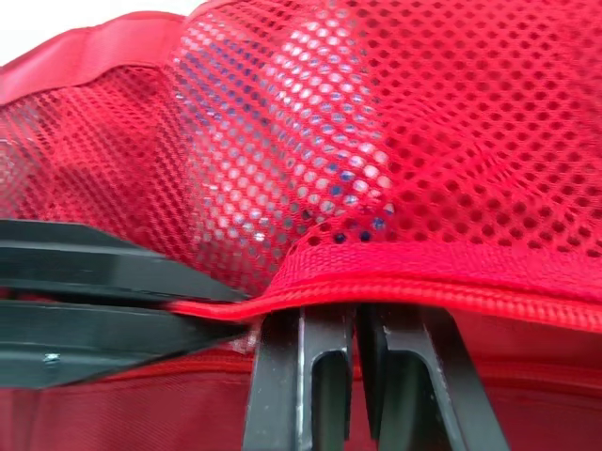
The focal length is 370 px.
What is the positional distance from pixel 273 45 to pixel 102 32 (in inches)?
3.72

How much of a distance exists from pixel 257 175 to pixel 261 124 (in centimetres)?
1.5

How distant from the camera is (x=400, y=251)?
0.069 m

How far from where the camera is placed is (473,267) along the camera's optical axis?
6.5cm

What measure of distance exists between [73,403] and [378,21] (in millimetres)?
150

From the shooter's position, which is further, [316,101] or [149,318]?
[316,101]

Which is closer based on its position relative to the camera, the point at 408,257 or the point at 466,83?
the point at 408,257

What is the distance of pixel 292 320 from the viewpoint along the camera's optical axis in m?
0.066

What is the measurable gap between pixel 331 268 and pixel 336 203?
0.086ft

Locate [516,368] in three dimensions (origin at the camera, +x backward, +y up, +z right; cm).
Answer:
(-8.9, -3.6, 5.2)

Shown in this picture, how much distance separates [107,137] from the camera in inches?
5.38

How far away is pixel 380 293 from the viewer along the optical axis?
0.205 ft

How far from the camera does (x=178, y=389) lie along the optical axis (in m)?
0.109

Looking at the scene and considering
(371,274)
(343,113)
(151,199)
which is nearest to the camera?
(371,274)

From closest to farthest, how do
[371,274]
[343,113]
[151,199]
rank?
[371,274] < [343,113] < [151,199]

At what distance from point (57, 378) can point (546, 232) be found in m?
0.106

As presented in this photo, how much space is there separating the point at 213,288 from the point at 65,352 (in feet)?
0.099

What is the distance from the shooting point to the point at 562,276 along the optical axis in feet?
0.214

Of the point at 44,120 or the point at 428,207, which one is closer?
the point at 428,207

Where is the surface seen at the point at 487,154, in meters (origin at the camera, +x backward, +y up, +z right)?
(-0.090, 0.017, 0.046)

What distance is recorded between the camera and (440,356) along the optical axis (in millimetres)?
61

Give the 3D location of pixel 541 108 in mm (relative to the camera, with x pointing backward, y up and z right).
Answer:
(-95, 30, 62)

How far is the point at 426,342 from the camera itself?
62 millimetres
